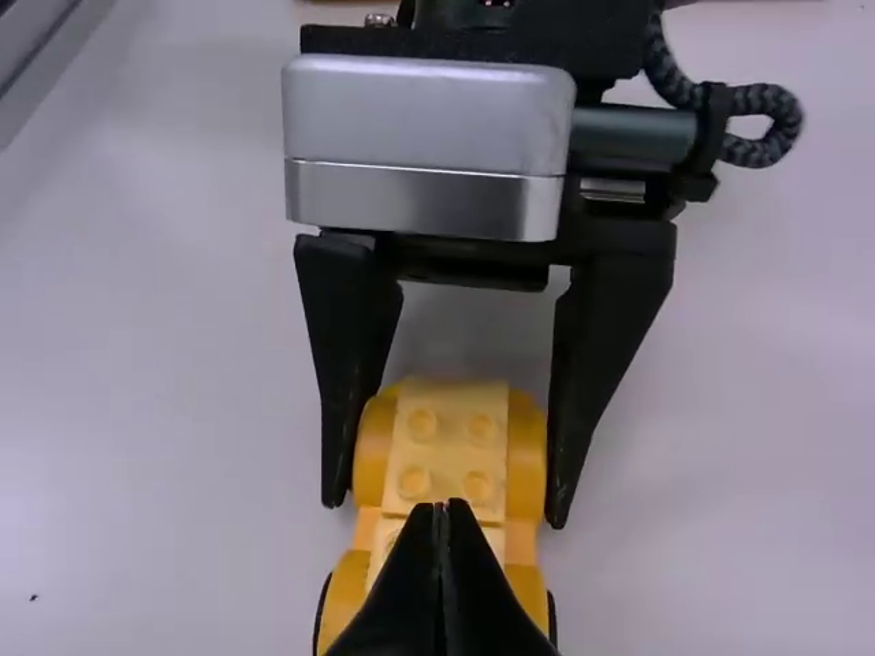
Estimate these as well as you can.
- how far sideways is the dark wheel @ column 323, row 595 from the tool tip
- 3.2 cm left.
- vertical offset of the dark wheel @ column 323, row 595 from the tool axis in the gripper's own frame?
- 5.1 cm down.
